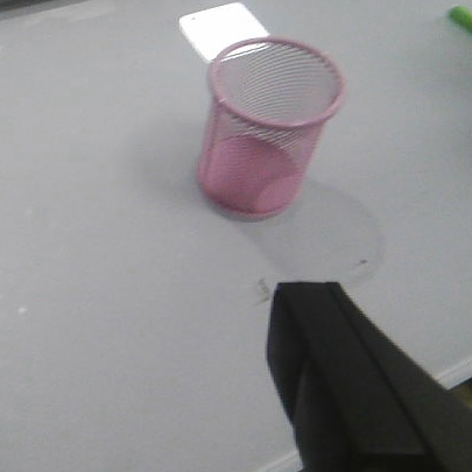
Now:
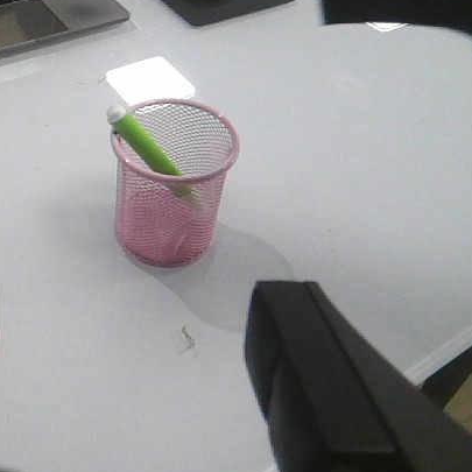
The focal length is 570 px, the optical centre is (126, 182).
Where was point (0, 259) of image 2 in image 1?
[78, 195]
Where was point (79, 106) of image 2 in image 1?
[169, 44]
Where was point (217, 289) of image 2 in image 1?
[300, 244]
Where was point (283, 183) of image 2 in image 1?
[383, 139]
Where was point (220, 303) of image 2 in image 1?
[303, 259]
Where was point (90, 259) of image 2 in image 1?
[170, 201]
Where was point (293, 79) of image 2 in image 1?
[404, 26]
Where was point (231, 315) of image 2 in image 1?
[313, 271]
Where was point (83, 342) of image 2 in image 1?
[158, 282]
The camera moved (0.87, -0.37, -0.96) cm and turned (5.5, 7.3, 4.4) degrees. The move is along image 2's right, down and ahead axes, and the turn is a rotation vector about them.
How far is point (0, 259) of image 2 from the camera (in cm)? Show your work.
Match in image 1: (78, 195)
Lens distortion: small
With the camera's turn undone = (78, 195) rotated by (-5.5, -7.3, -4.4) degrees = (6, 257)
Shift in x = 6 - 0 = 6 px, too small to triangulate
Depth ~ 43.8 cm
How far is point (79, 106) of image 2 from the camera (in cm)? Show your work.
Match in image 1: (169, 44)
Lens distortion: small
With the camera's turn undone = (169, 44) rotated by (-5.5, -7.3, -4.4) degrees = (88, 101)
Shift in x = 88 - 79 = 9 px, too small to triangulate
Depth ~ 57.5 cm
